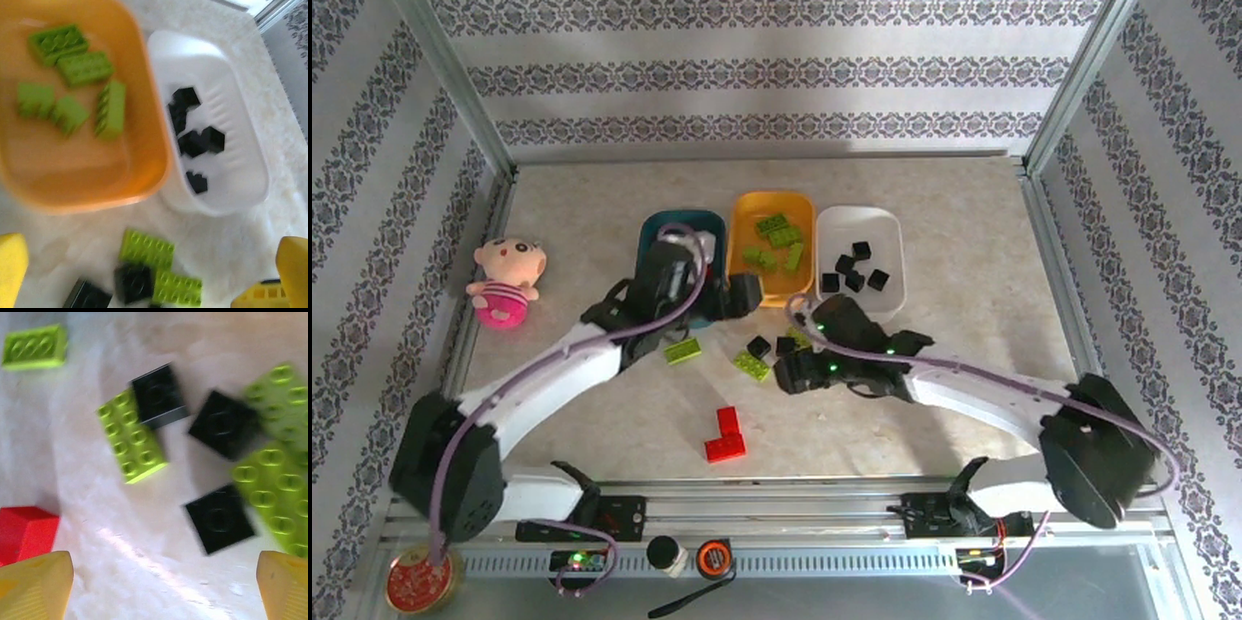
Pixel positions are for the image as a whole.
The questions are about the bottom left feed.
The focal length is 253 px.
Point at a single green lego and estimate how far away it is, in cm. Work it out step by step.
Pixel: (34, 347)
Opposite edges: (32, 328), (35, 369)
Size in the image = √((35 − 32)² + (369 − 328)²) = 41 px
True size ≈ 3.7 cm
Distance = focal length × true size / size in the image = 253 × 3.7 / 41 = 22.8 cm
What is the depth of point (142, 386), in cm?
16.7
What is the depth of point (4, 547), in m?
0.183
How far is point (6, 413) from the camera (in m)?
0.241
